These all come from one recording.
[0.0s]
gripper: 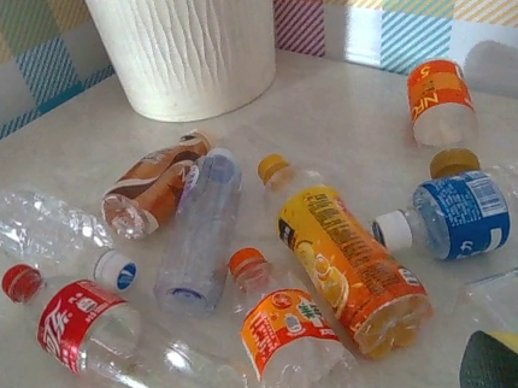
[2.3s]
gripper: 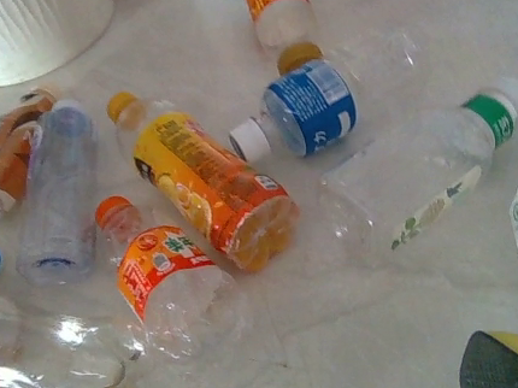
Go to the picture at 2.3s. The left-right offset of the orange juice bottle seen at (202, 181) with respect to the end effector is 14 mm left.
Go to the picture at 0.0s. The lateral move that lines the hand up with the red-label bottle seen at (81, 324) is 98 mm left.
